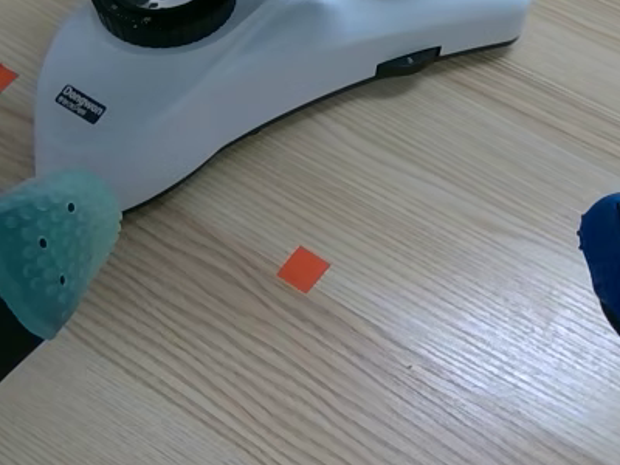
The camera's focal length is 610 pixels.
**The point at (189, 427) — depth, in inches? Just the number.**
10.8

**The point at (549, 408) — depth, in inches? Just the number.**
10.7

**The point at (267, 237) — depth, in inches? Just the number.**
12.4

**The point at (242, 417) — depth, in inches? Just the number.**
10.9

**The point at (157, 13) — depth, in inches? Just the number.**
10.7

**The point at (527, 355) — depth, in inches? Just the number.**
11.2

